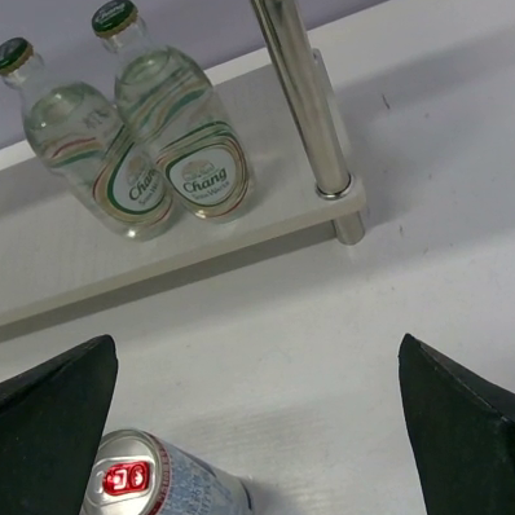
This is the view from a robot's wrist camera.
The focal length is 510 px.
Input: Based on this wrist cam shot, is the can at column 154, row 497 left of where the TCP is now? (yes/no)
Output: Yes.
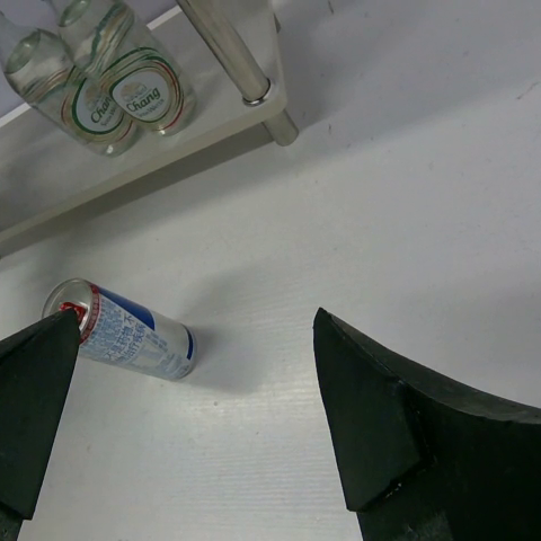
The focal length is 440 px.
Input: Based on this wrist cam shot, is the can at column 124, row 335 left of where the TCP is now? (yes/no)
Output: Yes.
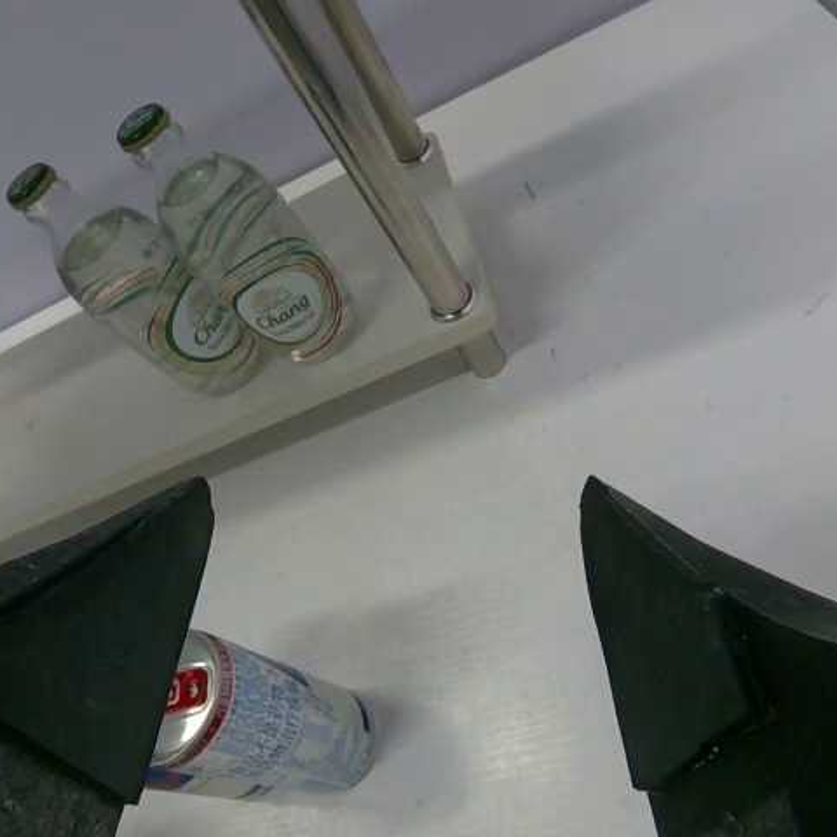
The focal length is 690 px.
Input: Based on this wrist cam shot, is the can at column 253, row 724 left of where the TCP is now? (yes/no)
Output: Yes.
